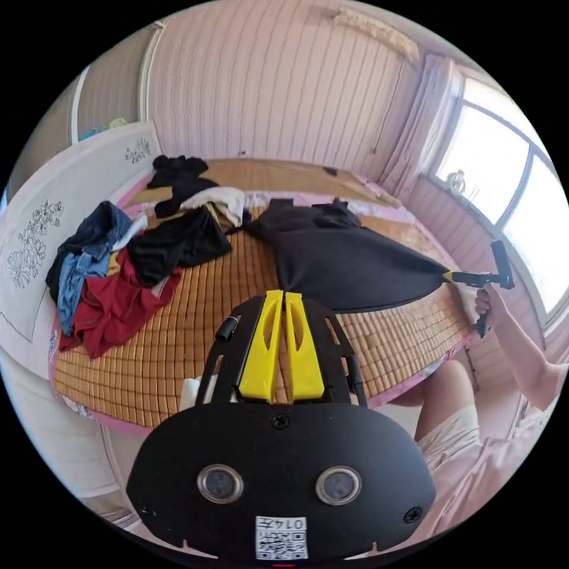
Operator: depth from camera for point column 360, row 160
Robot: 1.460m
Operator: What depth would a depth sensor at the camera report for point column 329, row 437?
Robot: 0.041m
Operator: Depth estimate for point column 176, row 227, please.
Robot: 0.464m
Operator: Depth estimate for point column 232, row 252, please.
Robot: 0.520m
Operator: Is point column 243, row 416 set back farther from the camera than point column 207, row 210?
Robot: No
